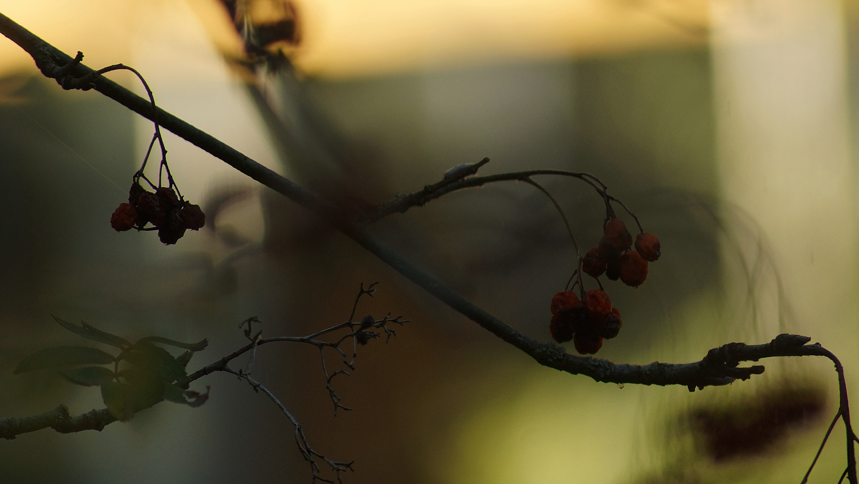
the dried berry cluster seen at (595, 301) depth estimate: 18.9 cm
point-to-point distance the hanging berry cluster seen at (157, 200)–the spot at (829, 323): 24.0 cm
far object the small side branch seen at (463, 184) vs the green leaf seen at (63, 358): the small side branch
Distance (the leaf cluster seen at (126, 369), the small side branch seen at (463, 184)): 11.7 cm
